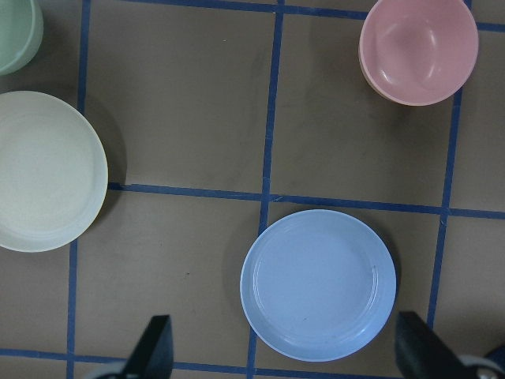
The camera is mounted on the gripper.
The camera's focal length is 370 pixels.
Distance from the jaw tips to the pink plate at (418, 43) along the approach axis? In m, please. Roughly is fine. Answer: 0.33 metres.
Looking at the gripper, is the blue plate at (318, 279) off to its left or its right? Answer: Right.
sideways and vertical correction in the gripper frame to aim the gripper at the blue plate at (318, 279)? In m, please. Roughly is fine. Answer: 0.07 metres to the right and 0.10 metres down.
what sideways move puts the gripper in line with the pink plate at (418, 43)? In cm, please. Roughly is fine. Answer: 19 centimetres to the right.
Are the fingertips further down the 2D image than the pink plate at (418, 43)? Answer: Yes.
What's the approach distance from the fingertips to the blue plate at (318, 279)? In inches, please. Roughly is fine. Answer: 13 inches.
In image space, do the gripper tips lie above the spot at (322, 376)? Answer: Yes.
